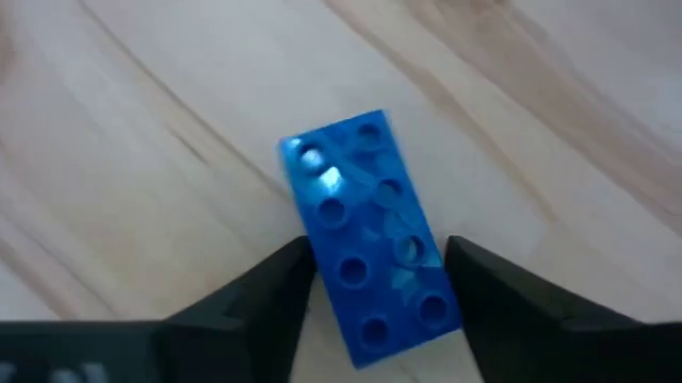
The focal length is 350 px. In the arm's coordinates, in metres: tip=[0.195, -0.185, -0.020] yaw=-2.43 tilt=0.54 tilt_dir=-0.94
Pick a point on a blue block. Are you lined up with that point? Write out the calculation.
Blue block: at (367, 239)
Spot straight below the gripper: (378, 252)
Offset right in the image ≈ -0.007 m
Offset up in the image ≈ 0.003 m
Image right, in the arm's axes = (cos(yaw), sin(yaw)) = (cos(-2.43), sin(-2.43)) = (-0.757, -0.653)
Image up, in the arm's axes = (-sin(yaw), cos(yaw)) = (0.653, -0.757)
Move = offset right × image right + offset up × image up = -0.007 × (-0.757, -0.653) + 0.003 × (0.653, -0.757) = (0.007, 0.002) m
Target = tip + move = (0.195, -0.185) + (0.007, 0.002) = (0.202, -0.183) m
Length of the move = √(0.007² + 0.002²) = 0.007 m
Lined up (within 0.02 m)? 0.007 < 0.02, so yes
